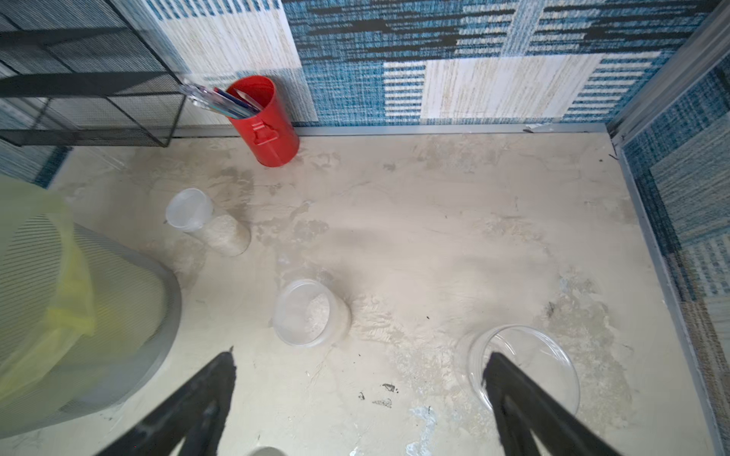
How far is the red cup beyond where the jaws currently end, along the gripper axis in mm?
386
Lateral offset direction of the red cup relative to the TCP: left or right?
left
